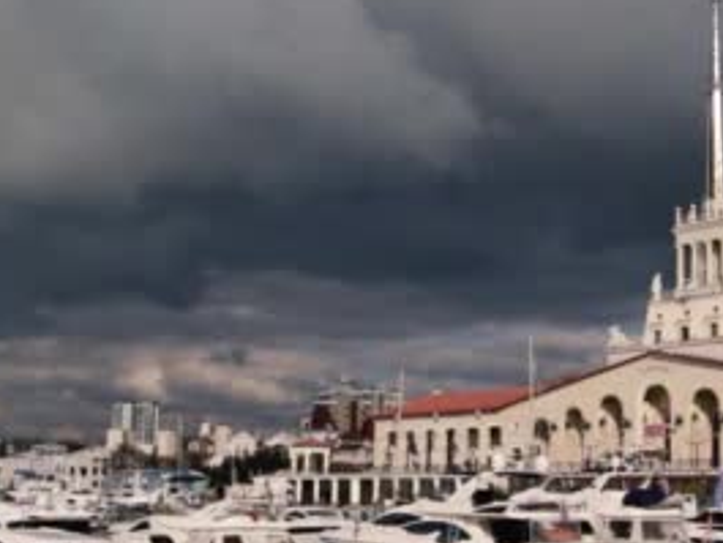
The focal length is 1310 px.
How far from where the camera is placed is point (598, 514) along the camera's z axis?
4802 cm

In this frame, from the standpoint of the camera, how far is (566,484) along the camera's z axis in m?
70.6

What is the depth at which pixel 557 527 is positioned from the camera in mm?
47535

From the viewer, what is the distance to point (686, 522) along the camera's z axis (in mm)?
51508

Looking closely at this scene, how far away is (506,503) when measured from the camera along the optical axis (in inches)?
1980

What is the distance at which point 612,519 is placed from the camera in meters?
48.3

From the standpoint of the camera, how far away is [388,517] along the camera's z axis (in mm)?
50954

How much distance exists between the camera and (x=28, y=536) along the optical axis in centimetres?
4659
